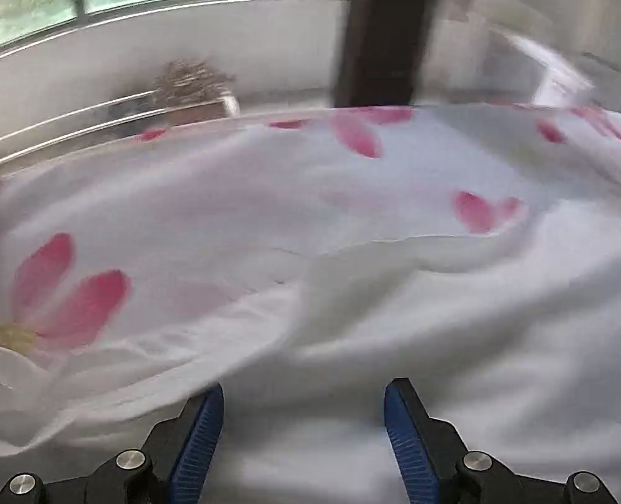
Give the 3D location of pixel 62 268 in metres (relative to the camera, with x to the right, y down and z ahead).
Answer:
(-0.109, 0.005, 0.145)

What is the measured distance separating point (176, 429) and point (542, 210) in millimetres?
236

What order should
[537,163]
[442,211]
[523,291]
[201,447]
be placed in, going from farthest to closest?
[537,163], [442,211], [523,291], [201,447]

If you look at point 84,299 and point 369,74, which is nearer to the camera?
point 84,299

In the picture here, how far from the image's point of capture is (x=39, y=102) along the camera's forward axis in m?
1.20

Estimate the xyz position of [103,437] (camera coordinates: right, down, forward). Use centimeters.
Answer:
(-6.8, 5.9, 10.2)

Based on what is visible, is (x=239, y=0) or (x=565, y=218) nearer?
(x=565, y=218)

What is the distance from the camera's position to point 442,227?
19.1 cm

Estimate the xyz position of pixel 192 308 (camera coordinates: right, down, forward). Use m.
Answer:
(-0.045, 0.021, 0.143)

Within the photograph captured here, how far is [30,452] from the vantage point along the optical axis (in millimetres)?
93

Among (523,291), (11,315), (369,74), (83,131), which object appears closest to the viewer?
(11,315)

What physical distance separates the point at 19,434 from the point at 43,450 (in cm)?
1.4

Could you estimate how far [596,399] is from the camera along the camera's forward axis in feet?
0.43

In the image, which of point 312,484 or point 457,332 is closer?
point 312,484

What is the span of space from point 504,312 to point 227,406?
0.388 feet

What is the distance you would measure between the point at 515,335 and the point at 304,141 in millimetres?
158

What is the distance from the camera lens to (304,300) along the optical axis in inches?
5.67

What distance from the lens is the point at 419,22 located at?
290mm

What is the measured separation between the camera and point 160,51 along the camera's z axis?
52.09 inches

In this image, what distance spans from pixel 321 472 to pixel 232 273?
0.281ft

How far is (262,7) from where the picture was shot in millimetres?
1381

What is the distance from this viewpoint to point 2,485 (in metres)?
0.08

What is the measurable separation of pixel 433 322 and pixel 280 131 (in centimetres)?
15.0
